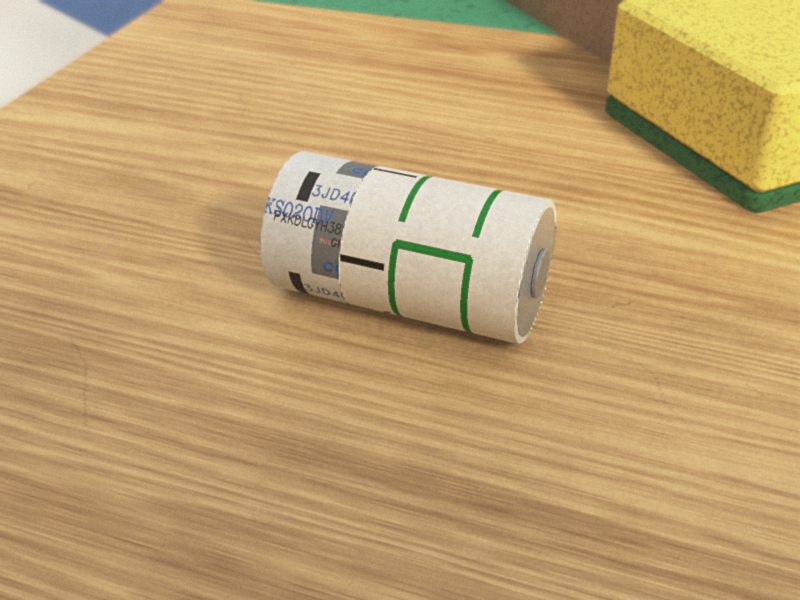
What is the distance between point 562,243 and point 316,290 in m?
0.071

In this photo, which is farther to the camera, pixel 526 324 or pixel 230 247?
pixel 230 247

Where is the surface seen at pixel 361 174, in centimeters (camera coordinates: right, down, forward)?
(-0.9, -2.8, 25.1)

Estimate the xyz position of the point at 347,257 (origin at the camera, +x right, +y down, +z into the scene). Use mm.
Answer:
(-12, -9, 245)

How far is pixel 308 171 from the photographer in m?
0.252

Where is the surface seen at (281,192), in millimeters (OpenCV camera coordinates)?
(-27, -24, 250)

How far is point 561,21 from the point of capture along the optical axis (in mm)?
403

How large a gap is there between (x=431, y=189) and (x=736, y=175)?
103 millimetres

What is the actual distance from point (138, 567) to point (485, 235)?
9.7 cm

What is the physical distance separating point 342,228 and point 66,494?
0.080 metres

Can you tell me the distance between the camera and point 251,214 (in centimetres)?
30.0

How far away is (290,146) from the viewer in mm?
332

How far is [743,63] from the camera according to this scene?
29.2 cm

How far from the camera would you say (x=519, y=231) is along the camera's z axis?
235 mm

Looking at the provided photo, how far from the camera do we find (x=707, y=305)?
26.7 cm

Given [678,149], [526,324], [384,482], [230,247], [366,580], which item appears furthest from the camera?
[678,149]

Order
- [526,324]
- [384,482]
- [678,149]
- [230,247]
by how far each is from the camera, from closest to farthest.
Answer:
[384,482]
[526,324]
[230,247]
[678,149]

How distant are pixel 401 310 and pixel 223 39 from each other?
0.621 feet

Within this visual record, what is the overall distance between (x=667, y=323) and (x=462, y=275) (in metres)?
0.056

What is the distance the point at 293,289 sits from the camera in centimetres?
26.2

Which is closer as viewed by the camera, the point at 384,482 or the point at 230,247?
the point at 384,482

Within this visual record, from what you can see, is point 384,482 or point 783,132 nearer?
point 384,482

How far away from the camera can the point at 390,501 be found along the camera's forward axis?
213 mm
